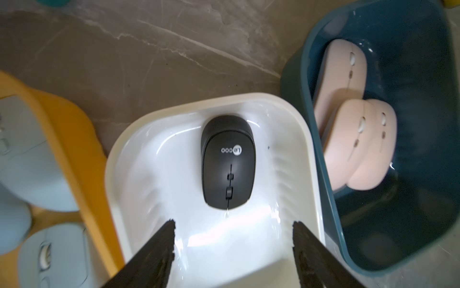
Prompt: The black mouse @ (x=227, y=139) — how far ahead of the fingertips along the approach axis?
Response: roughly 8.0 cm

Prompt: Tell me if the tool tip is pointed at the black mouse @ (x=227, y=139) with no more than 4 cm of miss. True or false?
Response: true

